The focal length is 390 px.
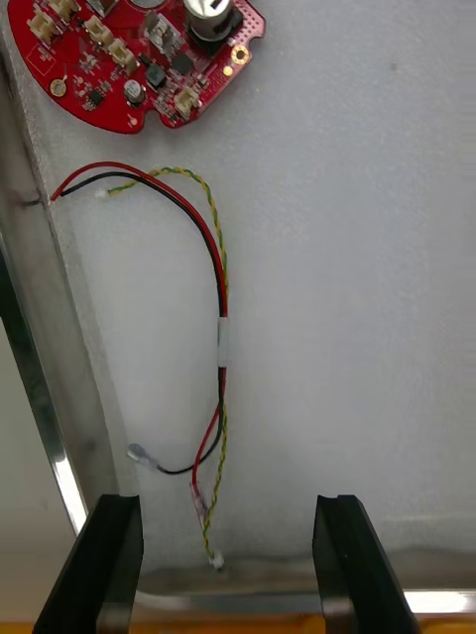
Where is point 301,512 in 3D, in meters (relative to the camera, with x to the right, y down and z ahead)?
(0.036, 0.099, 0.196)

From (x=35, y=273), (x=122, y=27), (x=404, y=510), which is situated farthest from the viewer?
(x=404, y=510)

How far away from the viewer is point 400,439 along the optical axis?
0.180 metres

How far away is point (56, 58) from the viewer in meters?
0.143

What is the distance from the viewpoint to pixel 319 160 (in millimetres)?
154

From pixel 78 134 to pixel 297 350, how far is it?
13.3 centimetres

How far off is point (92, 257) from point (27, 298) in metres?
0.033

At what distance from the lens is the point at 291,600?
17.9 cm

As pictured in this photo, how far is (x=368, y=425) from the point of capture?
0.180 meters

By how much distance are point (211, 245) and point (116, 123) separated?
0.194 ft

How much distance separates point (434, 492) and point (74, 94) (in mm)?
233

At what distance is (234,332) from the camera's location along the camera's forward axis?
17.7 cm

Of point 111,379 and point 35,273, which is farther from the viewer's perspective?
point 111,379

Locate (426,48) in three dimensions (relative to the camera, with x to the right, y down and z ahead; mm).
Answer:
(71, -97, 139)

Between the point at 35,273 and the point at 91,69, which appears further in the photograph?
the point at 35,273

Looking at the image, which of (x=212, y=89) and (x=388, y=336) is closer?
(x=212, y=89)

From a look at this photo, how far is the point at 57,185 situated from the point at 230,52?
9.1cm

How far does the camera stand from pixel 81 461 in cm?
18.3

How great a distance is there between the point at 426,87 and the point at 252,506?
0.200m

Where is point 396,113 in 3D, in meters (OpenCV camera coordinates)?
(0.063, -0.077, 0.146)

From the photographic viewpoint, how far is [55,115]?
0.164m

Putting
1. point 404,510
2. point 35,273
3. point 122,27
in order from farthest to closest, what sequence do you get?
point 404,510 > point 35,273 > point 122,27

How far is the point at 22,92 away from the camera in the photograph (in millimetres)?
163
